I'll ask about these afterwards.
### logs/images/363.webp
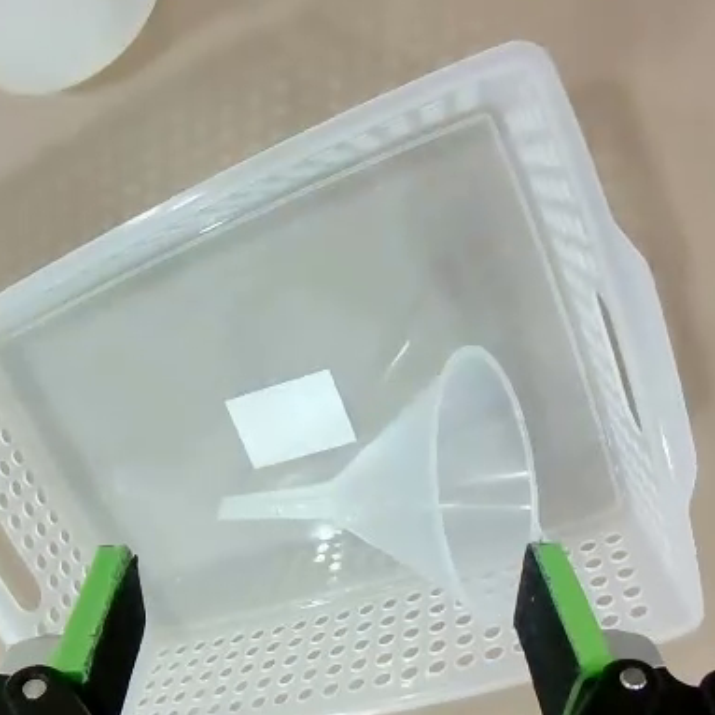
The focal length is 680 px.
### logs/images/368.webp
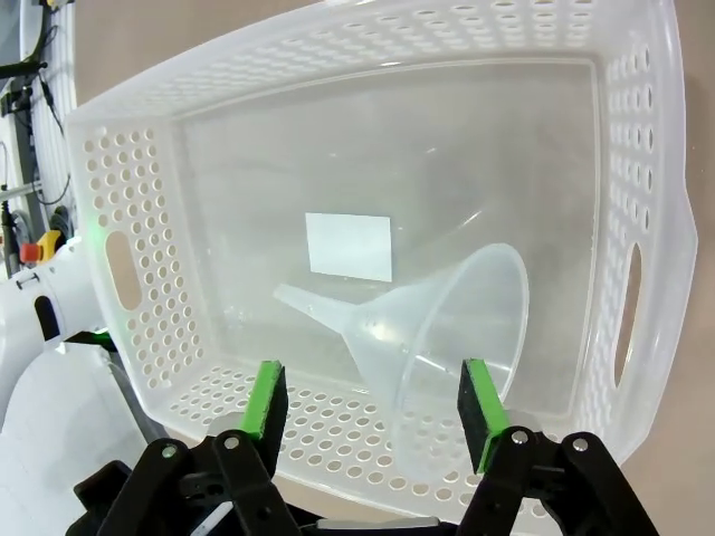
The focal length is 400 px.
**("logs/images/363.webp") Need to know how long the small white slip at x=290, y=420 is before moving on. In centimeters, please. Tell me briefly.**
5.1 cm, roughly.

